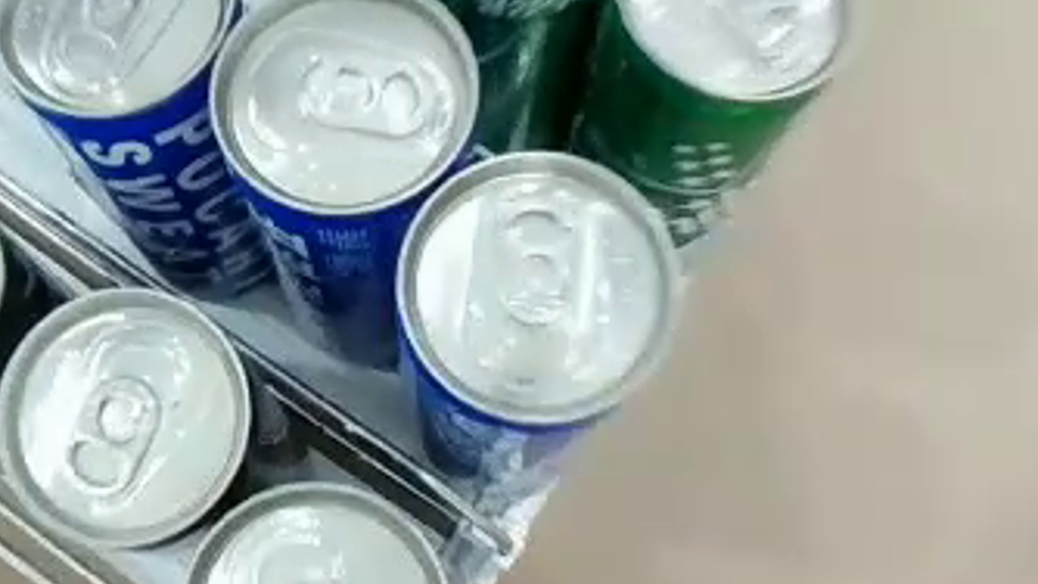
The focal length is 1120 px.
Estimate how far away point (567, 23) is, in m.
0.243
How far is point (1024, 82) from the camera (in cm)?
37.3
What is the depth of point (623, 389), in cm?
20.0
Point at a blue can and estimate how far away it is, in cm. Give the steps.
Position in the image: (343, 79)
Edges: (214, 117), (429, 190)
Size in pixels = √((429 - 214)² + (190 - 117)²) = 227 px
Real size ≈ 4.5 cm
Depth = focal length × real size / size in pixels = 1120 × 4.5 / 227 = 22.2 cm
